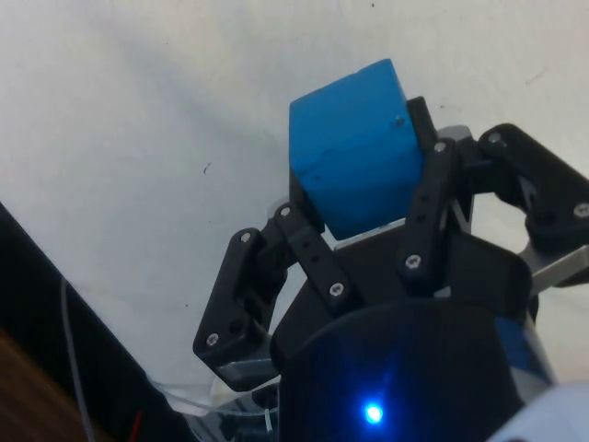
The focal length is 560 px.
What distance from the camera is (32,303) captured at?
739mm

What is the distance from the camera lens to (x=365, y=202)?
196 mm

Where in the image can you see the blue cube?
[354,157]

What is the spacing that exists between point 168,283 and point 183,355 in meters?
0.147

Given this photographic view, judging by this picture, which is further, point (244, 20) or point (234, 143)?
point (234, 143)

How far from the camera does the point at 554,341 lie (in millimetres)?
664

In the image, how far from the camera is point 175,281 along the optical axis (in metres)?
0.660

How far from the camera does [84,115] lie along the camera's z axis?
1.687ft

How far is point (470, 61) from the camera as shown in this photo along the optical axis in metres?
0.445

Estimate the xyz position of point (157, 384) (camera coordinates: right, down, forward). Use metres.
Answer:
(-0.200, 0.222, 0.813)

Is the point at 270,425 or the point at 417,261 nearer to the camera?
the point at 417,261

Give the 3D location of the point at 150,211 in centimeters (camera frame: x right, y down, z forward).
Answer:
(-15.3, -2.0, 58.7)

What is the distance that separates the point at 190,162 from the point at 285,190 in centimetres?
9.5

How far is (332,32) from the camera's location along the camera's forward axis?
1.442 feet

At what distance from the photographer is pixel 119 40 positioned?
1.515 ft

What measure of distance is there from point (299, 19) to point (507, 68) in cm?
16.9

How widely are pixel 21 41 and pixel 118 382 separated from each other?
0.605 metres

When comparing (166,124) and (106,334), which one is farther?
(106,334)
